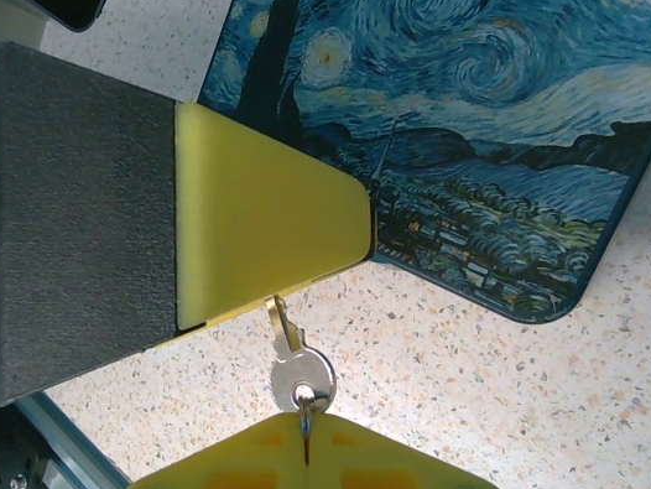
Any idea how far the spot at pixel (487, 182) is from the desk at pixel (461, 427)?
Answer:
124 millimetres.
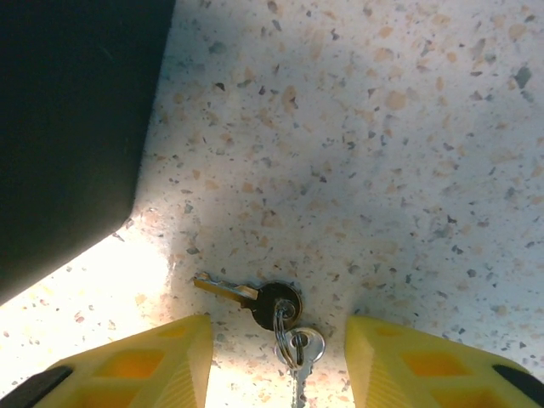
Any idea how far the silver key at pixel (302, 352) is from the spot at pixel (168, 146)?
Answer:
66 millimetres.
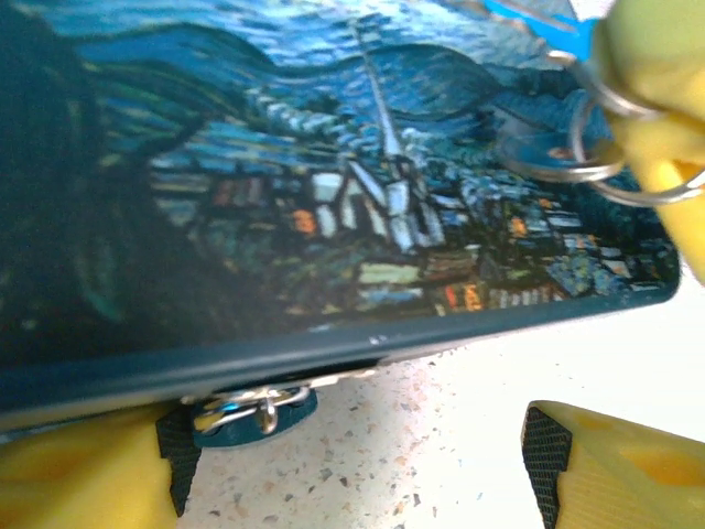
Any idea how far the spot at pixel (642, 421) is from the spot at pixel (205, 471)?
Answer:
186 millimetres.
